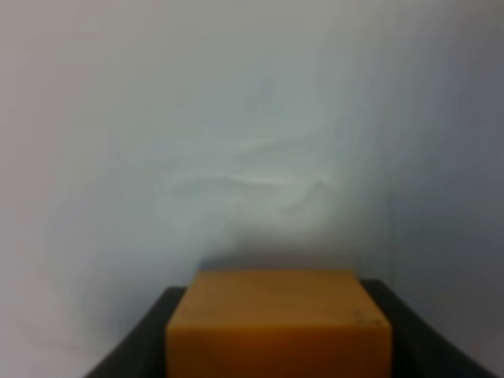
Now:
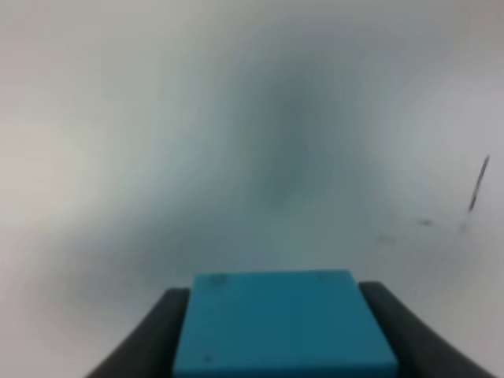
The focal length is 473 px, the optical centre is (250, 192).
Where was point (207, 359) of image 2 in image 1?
moved
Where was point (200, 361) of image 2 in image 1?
moved
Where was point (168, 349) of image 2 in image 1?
on the gripper
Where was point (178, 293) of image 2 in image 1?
on the gripper
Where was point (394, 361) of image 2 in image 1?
on the gripper
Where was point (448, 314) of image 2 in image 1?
out of view
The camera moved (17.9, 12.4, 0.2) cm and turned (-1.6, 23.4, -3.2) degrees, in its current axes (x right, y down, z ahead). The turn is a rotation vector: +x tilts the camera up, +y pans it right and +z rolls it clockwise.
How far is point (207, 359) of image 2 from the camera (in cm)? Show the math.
Match in image 1: it moved, so can't triangulate
Estimated depth ≈ 8.6 cm
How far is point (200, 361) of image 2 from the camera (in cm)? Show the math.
Match in image 1: it moved, so can't triangulate
Estimated depth ≈ 8.6 cm
